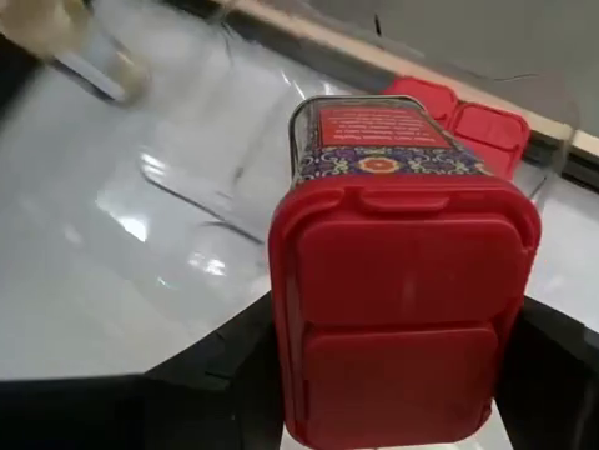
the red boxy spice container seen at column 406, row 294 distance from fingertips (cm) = 3.8
